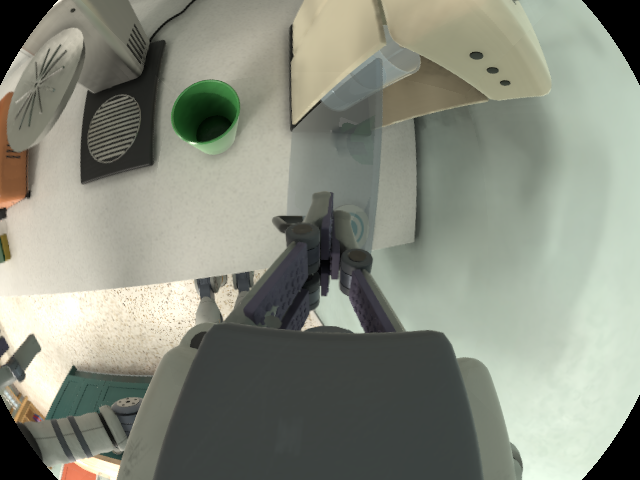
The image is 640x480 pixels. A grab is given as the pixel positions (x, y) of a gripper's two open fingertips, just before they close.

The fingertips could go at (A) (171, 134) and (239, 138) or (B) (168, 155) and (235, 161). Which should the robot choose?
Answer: A

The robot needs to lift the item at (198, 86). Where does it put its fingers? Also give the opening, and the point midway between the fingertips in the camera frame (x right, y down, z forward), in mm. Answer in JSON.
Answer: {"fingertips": [[190, 148], [241, 122]], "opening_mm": 90, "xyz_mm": [-161, -163, 276]}

